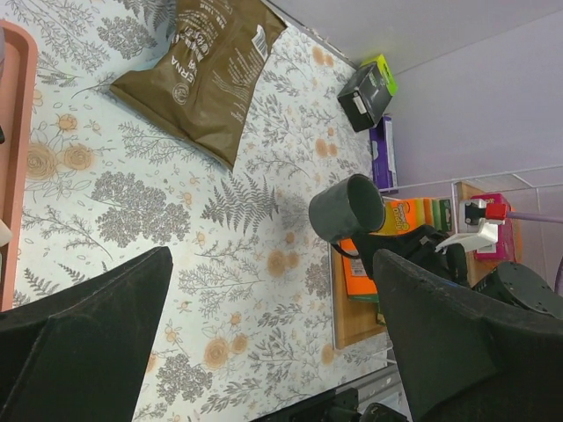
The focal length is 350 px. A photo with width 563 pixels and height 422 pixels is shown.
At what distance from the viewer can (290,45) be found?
0.666m

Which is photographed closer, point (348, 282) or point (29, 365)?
point (29, 365)

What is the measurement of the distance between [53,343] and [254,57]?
53.0 cm

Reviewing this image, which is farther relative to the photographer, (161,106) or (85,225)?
(161,106)

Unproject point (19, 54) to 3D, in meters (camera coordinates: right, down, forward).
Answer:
(-0.248, -0.156, 0.331)

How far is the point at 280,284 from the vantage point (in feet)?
1.915

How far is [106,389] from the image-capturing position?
0.094 m

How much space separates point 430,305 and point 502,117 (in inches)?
31.98

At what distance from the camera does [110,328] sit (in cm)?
9.6

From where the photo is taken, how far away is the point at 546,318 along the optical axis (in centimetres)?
7.7

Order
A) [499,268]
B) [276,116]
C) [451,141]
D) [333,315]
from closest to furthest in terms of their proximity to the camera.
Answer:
[499,268] → [276,116] → [333,315] → [451,141]

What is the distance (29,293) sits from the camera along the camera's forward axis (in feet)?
1.106

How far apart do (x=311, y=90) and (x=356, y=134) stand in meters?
0.171

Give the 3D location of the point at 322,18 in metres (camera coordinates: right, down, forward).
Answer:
(0.099, -0.406, 0.711)

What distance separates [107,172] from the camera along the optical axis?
1.317ft

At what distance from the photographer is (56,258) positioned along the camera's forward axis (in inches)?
14.04

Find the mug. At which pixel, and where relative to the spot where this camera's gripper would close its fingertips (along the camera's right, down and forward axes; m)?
[347, 207], offset (0.105, -0.027, 0.338)

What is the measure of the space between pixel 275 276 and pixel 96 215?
0.297m
